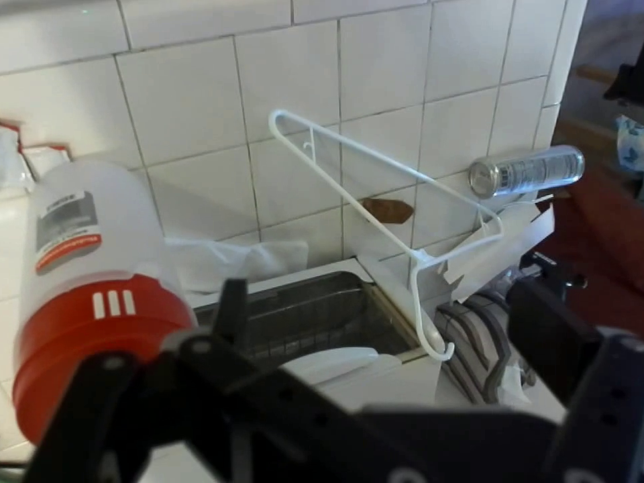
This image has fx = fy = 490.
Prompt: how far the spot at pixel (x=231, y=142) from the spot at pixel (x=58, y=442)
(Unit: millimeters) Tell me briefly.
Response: 462 mm or so.

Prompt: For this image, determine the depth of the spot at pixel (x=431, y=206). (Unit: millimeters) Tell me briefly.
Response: 694 mm from the camera.

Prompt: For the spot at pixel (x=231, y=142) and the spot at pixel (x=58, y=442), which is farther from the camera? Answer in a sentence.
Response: The spot at pixel (x=231, y=142) is further away.

